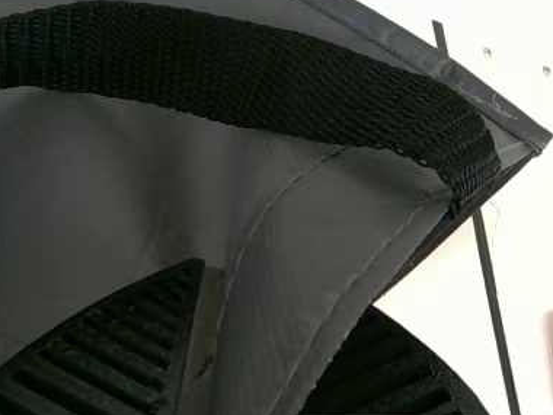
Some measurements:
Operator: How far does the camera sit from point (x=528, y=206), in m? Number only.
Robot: 0.640
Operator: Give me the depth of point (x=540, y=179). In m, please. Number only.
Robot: 0.668
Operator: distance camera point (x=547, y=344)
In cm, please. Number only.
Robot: 60.1
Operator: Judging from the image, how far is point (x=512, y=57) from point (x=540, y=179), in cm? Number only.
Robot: 15.4
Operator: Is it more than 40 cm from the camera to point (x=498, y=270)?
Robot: yes
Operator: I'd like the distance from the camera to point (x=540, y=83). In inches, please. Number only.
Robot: 28.5
